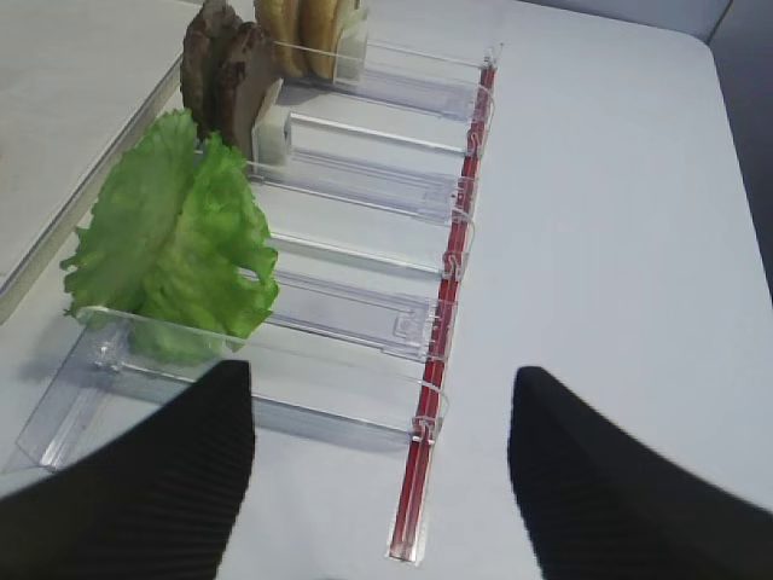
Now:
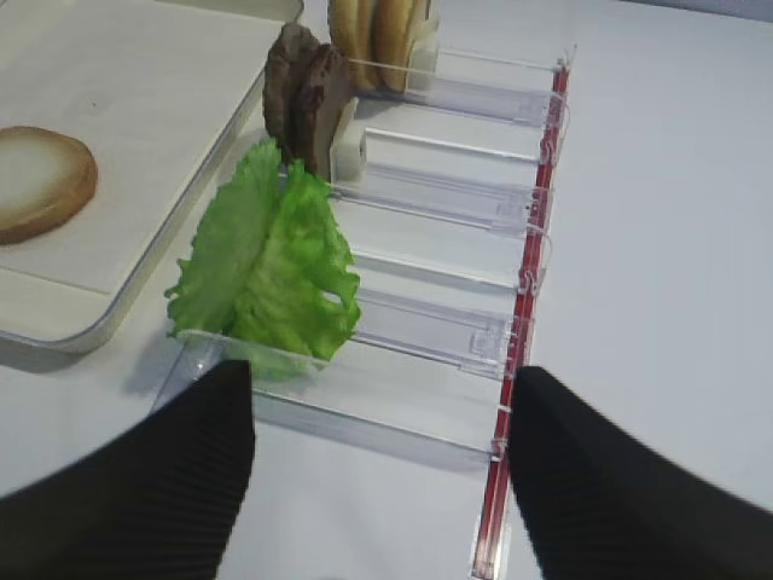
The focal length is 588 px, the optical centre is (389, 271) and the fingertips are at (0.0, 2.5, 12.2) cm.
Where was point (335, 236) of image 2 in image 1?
[251, 209]
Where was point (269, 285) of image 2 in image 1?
[181, 263]
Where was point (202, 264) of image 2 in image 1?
[104, 234]
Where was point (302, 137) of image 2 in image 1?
[222, 113]
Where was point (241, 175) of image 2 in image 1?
[149, 142]
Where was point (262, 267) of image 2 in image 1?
[174, 244]
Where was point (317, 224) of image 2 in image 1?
[232, 197]
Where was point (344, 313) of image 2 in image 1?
[261, 290]
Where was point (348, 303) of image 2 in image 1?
[265, 280]
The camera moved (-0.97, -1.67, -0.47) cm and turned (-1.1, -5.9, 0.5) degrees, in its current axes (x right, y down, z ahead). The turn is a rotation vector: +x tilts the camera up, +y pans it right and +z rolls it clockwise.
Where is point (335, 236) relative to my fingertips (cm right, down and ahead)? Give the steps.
Match in image 1: (251, 209)
Lens distortion: small
Without the rotation = (251, 209) rotated by (1.1, 5.9, -0.5) degrees = (313, 200)
Parallax in y = 200 - 236 = -36 px
Pixels from centre = 200 - 271 = -71 px
Depth = (focal length * move down - pixels from centre * move ahead) / parallax = (588 * (-1.67) - (-71) * (-0.47)) / (-36) = (-981.96 - 33.37) / (-36) = -1015.33 / (-36) = 28.2 cm
Right of the camera = (x - centre x) * depth / focal length = (335 - 389) * 28.2 / 588 = -2.6 cm
Down from the camera = (y - centre y) * depth / focal length = (236 - 271) * 28.2 / 588 = -1.7 cm
Offset = (right, down, depth) - fingertips = (-2.6, -1.7, 28.2) - (0.0, 2.5, 12.2) = (-2.6, -4.2, 16.0) cm
Between the fingers? no
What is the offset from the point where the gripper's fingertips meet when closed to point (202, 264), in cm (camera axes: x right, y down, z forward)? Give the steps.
Match in image 1: (104, 234)
Lens distortion: small
Without the rotation = (104, 234) rotated by (1.1, 5.9, -0.5) degrees = (175, 227)
Parallax in y = 227 - 264 = -37 px
Pixels from centre = 227 - 271 = -44 px
Depth = (focal length * move down - pixels from centre * move ahead) / parallax = (588 * (-1.67) - (-44) * (-0.47)) / (-37) = (-981.96 - 20.68) / (-37) = -1002.64 / (-37) = 27.1 cm
Right of the camera = (x - centre x) * depth / focal length = (202 - 389) * 27.1 / 588 = -8.6 cm
Down from the camera = (y - centre y) * depth / focal length = (264 - 271) * 27.1 / 588 = -0.3 cm
Offset = (right, down, depth) - fingertips = (-8.6, -0.3, 27.1) - (0.0, 2.5, 12.2) = (-8.6, -2.8, 14.9) cm
Between the fingers? no
